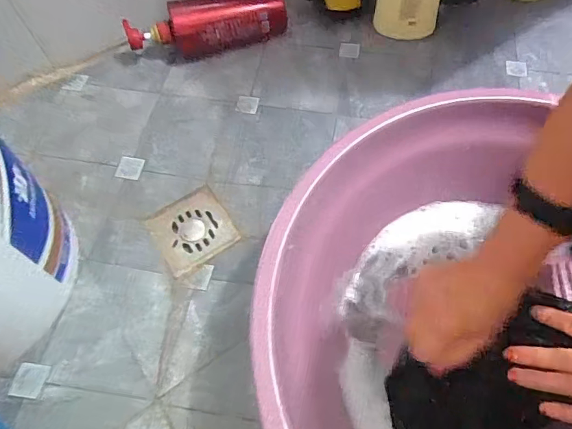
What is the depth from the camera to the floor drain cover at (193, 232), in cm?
60.3
